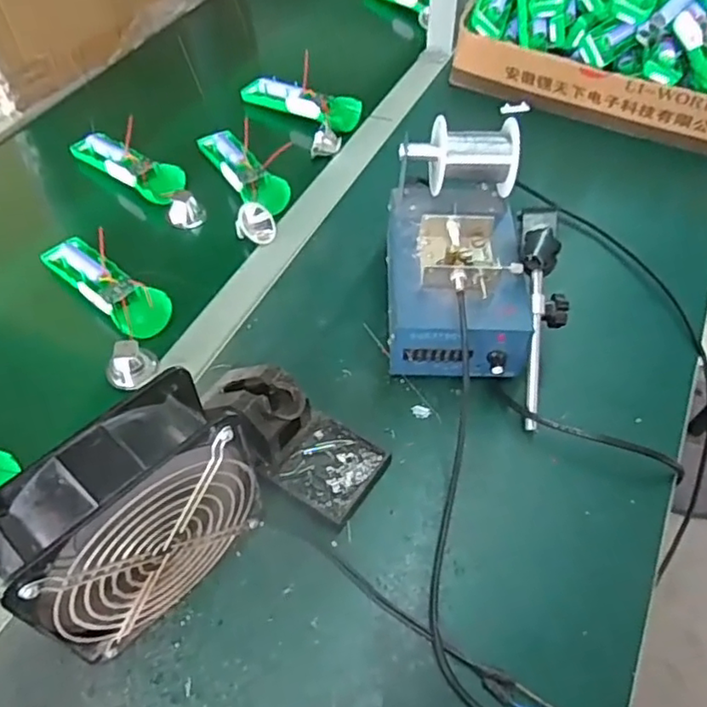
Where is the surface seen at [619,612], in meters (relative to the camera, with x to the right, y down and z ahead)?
(0.187, 0.183, 0.412)

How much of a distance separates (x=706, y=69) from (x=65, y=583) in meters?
0.747

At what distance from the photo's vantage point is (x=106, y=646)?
1.216 feet

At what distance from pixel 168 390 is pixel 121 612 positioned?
139mm

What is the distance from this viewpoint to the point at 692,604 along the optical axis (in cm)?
104.5

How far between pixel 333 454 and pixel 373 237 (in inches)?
11.98

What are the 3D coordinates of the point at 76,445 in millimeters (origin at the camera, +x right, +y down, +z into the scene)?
(-147, 50, 320)

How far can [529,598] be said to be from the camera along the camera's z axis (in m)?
0.417

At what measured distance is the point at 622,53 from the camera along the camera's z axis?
0.722m

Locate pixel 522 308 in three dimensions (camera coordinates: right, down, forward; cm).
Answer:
(13.7, -3.5, 49.8)

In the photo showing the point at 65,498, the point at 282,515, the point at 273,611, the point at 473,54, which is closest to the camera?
the point at 65,498

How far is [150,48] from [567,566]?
0.863 metres

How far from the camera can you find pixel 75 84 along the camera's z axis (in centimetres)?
82.4

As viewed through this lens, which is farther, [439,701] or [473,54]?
[473,54]

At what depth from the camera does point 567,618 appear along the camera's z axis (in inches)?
16.04

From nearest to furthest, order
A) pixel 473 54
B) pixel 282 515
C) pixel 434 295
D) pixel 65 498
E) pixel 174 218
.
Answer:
pixel 65 498 < pixel 282 515 < pixel 434 295 < pixel 174 218 < pixel 473 54

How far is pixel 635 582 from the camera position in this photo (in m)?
0.428

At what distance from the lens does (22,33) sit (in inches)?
28.82

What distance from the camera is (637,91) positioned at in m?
0.692

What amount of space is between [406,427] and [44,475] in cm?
28.2

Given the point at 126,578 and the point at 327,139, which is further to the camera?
the point at 327,139

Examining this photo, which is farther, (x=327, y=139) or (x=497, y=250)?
(x=327, y=139)

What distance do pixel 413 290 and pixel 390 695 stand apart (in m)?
0.301
